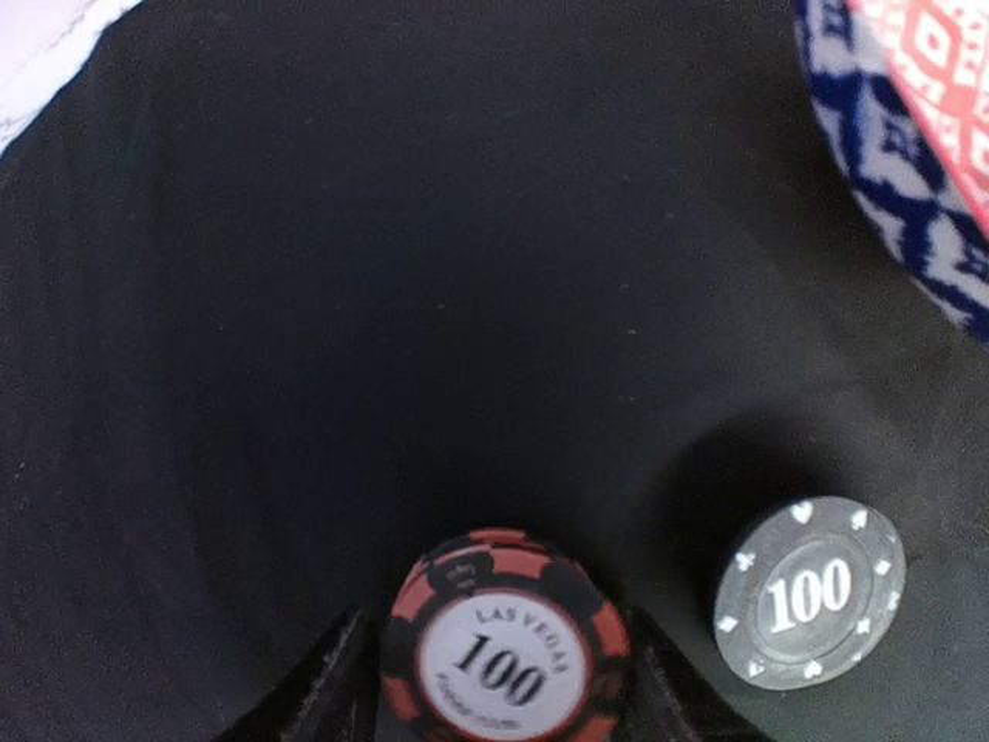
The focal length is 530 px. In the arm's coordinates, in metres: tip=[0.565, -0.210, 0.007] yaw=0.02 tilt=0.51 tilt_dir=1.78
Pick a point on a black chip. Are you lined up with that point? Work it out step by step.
Black chip: at (812, 583)
Where the gripper would land: (492, 631)
Offset right in the picture ≈ 0.056 m
Offset up in the picture ≈ 0.013 m
Picture right, in the arm's axes = (cos(yaw), sin(yaw)) = (cos(0.02), sin(0.02)) = (1.000, 0.020)
Picture up, in the arm's axes = (-sin(yaw), cos(yaw)) = (-0.020, 1.000)
Move = offset right · picture right + offset up · picture up = 0.056 · (1.000, 0.020) + 0.013 · (-0.020, 1.000) = (0.056, 0.014) m
Target = tip + move = (0.565, -0.210) + (0.056, 0.014) = (0.621, -0.196) m
Length of the move = √(0.056² + 0.014²) = 0.058 m
Lined up (within 0.02 m)? 0.058 ≥ 0.02, so no
